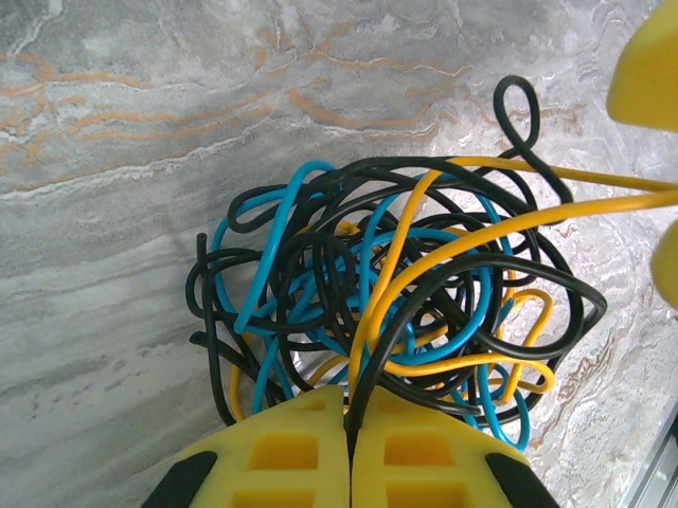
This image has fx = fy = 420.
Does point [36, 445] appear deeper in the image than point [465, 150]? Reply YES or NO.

NO.

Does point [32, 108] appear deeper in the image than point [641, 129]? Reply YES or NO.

NO.

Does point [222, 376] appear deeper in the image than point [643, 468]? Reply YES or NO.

NO.

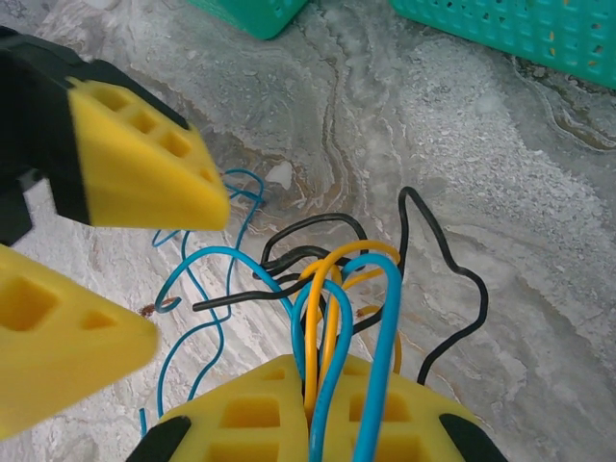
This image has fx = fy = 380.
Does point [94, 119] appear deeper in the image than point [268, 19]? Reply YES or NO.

NO.

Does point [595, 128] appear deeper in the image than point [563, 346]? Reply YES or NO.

YES.

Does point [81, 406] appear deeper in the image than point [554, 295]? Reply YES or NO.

YES.

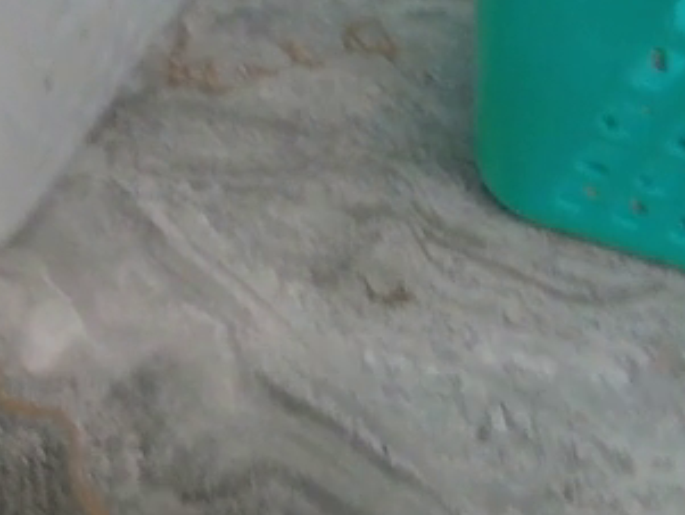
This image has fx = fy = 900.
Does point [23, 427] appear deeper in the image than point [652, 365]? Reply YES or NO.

NO.

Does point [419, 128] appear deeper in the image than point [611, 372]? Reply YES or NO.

YES.

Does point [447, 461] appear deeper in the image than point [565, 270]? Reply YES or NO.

NO.

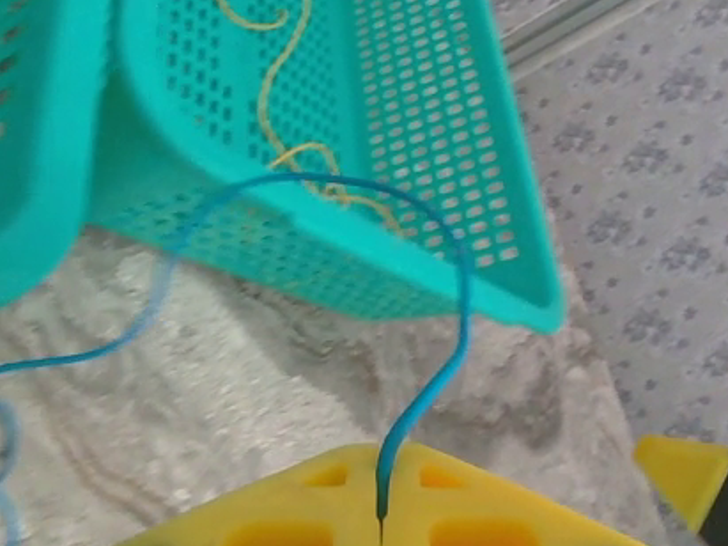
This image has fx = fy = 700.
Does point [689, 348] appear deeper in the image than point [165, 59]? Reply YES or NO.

YES.

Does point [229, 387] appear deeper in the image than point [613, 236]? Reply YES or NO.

NO.

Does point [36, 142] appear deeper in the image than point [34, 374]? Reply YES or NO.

NO.

